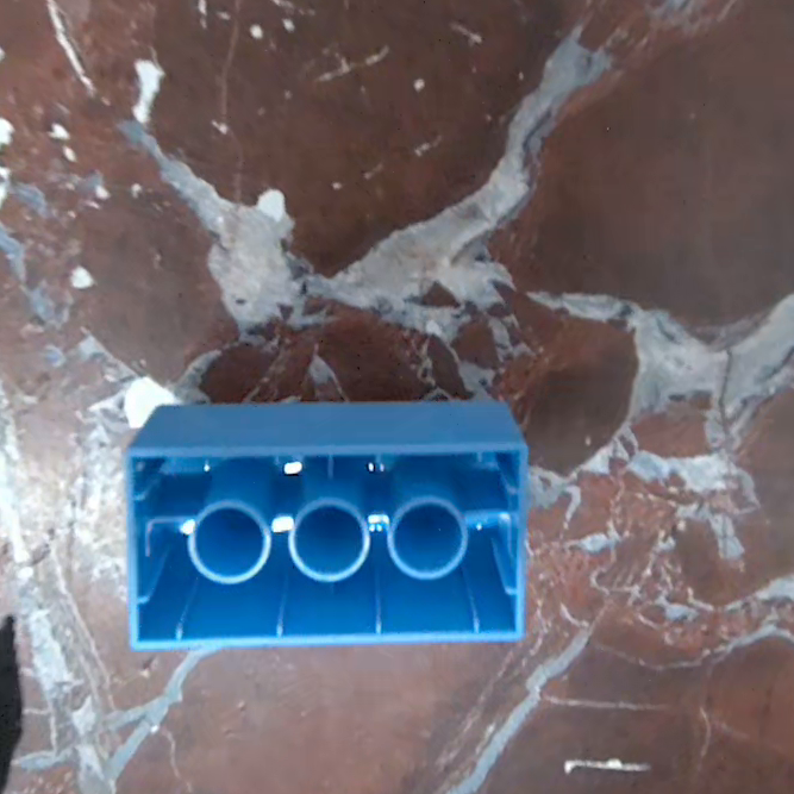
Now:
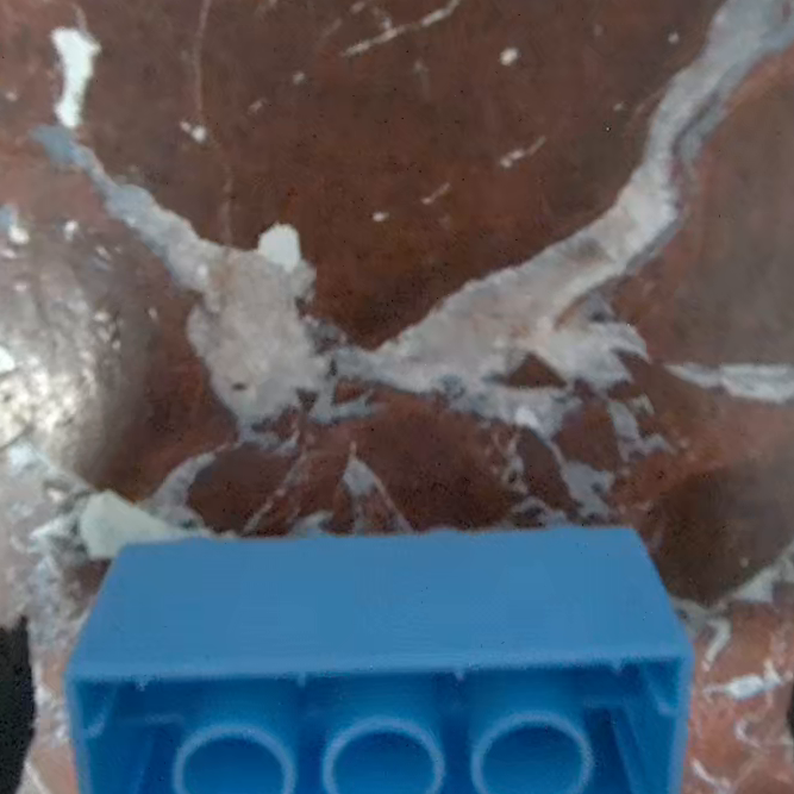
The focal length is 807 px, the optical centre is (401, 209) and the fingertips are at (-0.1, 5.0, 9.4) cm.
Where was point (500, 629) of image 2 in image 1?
[408, 438]
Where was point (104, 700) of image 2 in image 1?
[149, 475]
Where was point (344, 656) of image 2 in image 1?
[306, 446]
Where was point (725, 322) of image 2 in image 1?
[564, 263]
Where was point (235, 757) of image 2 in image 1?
[230, 527]
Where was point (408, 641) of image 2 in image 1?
[347, 439]
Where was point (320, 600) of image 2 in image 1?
[291, 428]
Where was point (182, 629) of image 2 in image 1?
[200, 430]
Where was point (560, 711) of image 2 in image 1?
[446, 497]
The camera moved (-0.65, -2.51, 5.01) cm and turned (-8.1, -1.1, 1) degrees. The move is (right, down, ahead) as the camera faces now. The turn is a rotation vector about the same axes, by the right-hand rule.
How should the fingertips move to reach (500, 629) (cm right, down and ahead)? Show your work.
Same point in image 1: (408, 438)
Lens distortion: small
Corrected for the turn = (408, 438) rotated by (8.1, 1.1, -1) degrees = (426, 318)
Shift in y = 318 - 629 = -311 px
Pixels from centre = 318 - 209 = 109 px
Depth = (focal length * move down - pixels from centre * move ahead) / shift = (807 * (-2.51) - 109 * 5.01) / (-311) = (-2025.57 - 546.09) / (-311) = -2571.66 / (-311) = 8.3 cm
Right of the camera ~ 1.0 cm
Down from the camera ~ 4.0 cm
From the fingertips = (right, down, depth) - fingertips = (1.0, 4.0, 8.3) - (-0.1, 5.0, 9.4) = (1.1, -1.0, -1.1) cm
Would the fingertips close on that exact spot? maybe
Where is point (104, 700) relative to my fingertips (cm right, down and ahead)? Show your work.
Same point in image 1: (149, 475)
Lens distortion: small
Corrected for the turn = (149, 475) rotated by (8.1, 1.1, -1) degrees = (178, 356)
Shift in y = 356 - 700 = -344 px
Pixels from centre = 356 - 209 = 147 px
Depth = (focal length * move down - pixels from centre * move ahead) / shift = (807 * (-2.51) - 147 * 5.01) / (-344) = (-2025.57 - 736.47) / (-344) = -2762.04 / (-344) = 8.0 cm
Right of the camera ~ -3.0 cm
Down from the camera ~ 4.6 cm
From the fingertips = (right, down, depth) - fingertips = (-3.0, 4.6, 8.0) - (-0.1, 5.0, 9.4) = (-2.9, -0.4, -1.4) cm
Would the fingertips close on that exact spot? maybe
